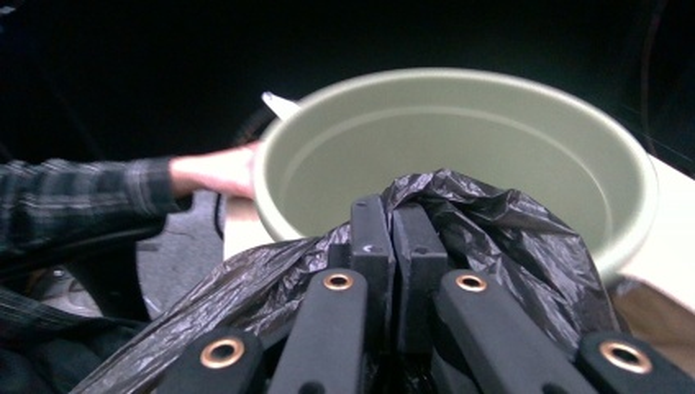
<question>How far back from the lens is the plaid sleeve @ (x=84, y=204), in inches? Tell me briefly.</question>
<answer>The camera is 16.8 inches from the plaid sleeve @ (x=84, y=204).</answer>
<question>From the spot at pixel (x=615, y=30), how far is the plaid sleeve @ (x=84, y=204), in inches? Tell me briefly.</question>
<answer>Best guess: 67.8 inches.</answer>
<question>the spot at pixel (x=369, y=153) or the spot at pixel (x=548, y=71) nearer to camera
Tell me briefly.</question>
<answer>Closer: the spot at pixel (x=369, y=153)</answer>
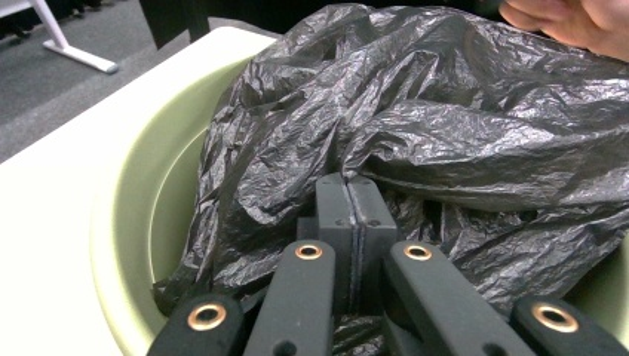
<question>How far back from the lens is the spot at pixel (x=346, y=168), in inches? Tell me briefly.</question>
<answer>The camera is 4.3 inches from the spot at pixel (x=346, y=168).</answer>
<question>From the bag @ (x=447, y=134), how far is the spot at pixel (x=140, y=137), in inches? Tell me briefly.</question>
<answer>Best guess: 5.2 inches.</answer>
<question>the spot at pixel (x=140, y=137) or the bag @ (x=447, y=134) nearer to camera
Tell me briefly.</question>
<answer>Closer: the bag @ (x=447, y=134)</answer>
